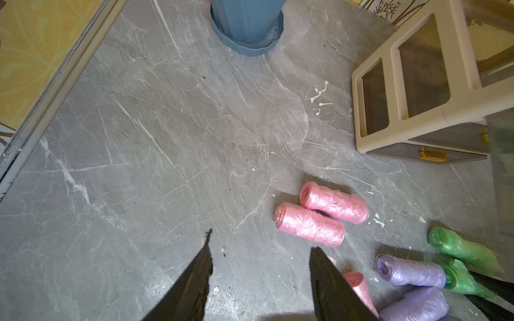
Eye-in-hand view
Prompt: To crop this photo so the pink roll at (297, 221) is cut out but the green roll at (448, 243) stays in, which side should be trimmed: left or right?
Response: left

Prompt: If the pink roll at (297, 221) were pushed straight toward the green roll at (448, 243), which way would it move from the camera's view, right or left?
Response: right

